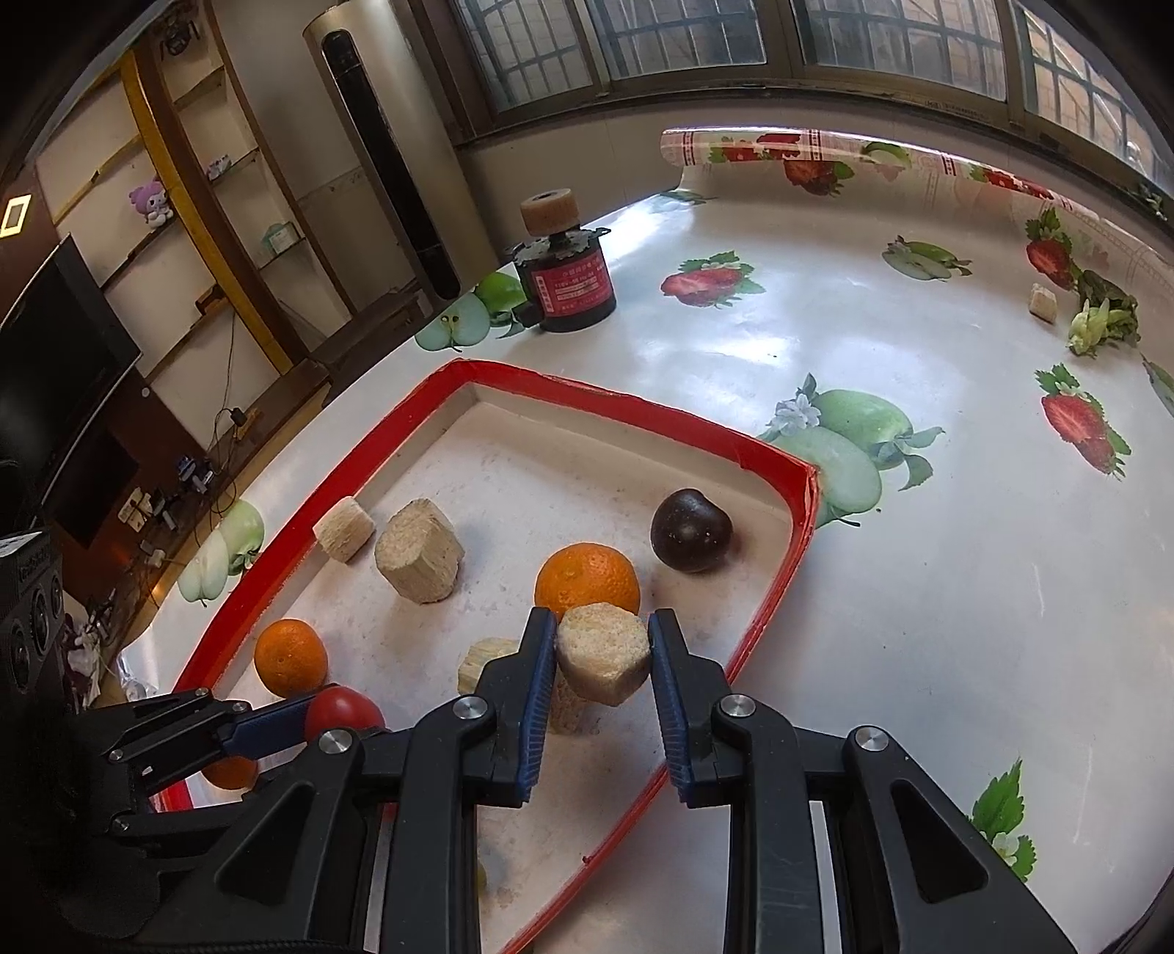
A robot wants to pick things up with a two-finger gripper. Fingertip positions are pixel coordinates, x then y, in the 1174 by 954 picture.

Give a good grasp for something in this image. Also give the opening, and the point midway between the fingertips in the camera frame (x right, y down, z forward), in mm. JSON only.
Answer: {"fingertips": [[624, 557], [761, 537]], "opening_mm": 50, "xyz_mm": [34, 15, 158]}

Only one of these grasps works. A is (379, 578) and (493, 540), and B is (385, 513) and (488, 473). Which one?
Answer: A

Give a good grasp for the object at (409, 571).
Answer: [[386, 613], [477, 515]]

